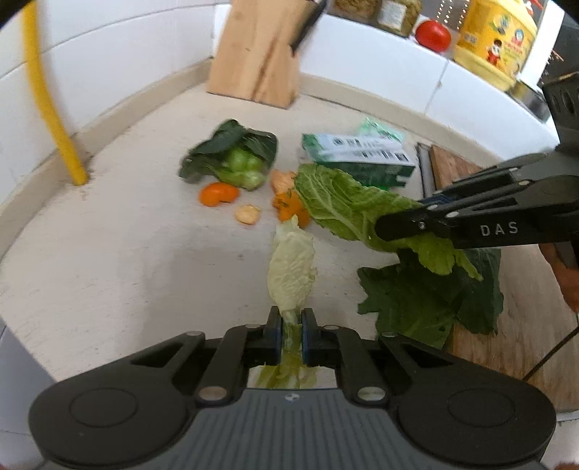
Nearer to camera: pixel (319, 120), or pixel (372, 173)? Format: JSON
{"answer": "pixel (372, 173)"}
Is pixel (486, 283) located more distant from the camera compared to pixel (470, 181)? Format: JSON
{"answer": true}
Is pixel (324, 422) farther from the camera than pixel (346, 55), or is it the other way around? Format: JSON
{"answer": "pixel (346, 55)"}
